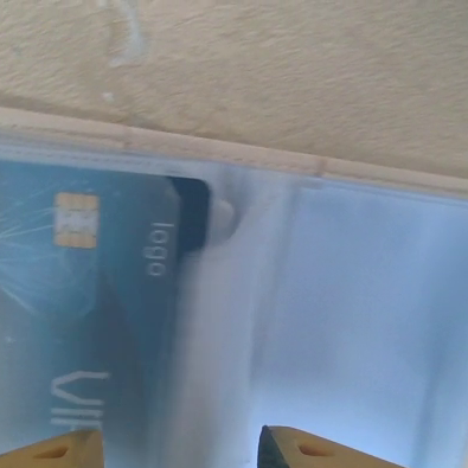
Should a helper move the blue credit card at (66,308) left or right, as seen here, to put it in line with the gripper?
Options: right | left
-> right
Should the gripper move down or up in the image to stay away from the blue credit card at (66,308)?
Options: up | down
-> down
